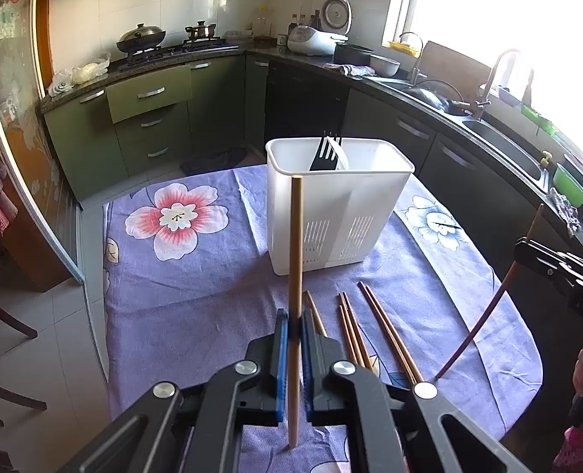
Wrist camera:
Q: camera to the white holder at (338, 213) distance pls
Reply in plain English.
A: It's roughly 257mm from the lens.
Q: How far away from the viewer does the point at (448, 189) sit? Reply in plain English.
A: That's 731mm.
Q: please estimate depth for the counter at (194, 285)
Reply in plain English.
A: Its depth is about 301mm.
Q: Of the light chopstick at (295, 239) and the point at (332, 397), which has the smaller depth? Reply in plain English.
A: The point at (332, 397) is nearer.
